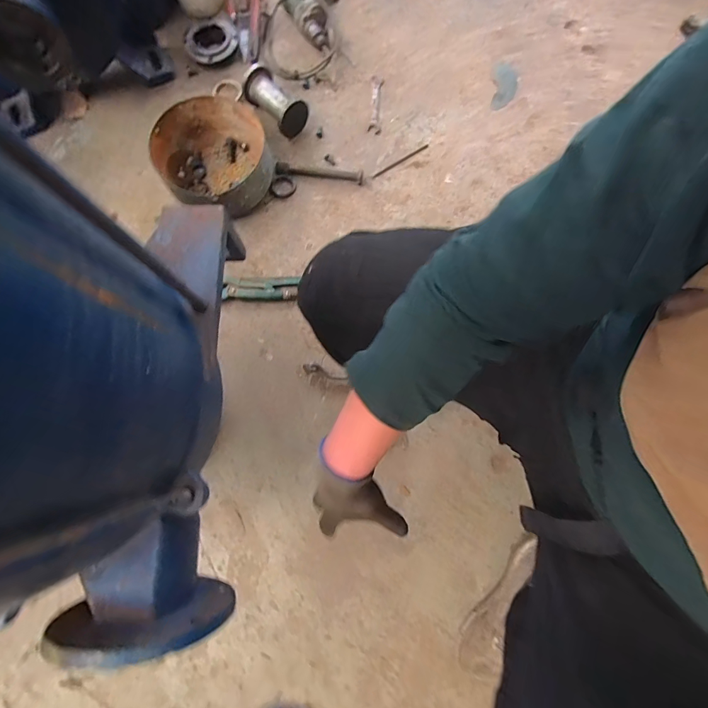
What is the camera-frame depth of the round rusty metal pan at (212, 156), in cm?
87.6
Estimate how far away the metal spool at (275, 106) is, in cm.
91.8
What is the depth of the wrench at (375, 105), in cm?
96.7
